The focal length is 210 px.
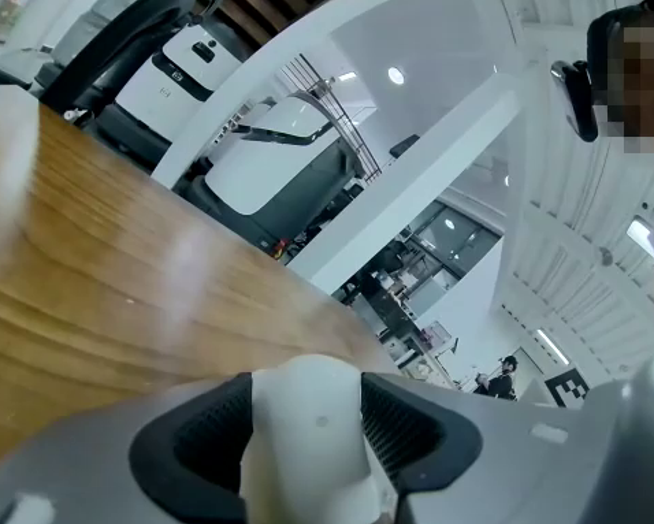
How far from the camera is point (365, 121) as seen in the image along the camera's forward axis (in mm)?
6452

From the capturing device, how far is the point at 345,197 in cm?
234.6

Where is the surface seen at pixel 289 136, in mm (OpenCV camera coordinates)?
(-200, -714, 1068)

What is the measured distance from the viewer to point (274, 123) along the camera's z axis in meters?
1.04

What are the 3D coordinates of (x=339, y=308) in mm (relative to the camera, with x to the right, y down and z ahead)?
(36, 125, 547)

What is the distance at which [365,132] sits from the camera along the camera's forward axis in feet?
22.00

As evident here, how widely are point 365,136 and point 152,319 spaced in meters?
8.14

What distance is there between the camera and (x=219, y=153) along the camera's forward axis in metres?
1.62

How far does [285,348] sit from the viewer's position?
0.701 feet

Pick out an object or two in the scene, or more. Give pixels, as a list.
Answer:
- dish (307, 456)

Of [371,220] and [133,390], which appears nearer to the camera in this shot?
[133,390]

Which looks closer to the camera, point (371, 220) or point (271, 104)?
point (371, 220)

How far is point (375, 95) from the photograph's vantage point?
5734 mm

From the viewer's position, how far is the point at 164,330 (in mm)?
113

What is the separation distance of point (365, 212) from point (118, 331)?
3.525ft

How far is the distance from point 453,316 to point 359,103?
24.758 ft

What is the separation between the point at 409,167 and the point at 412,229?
22.782ft

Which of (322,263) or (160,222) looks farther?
(322,263)
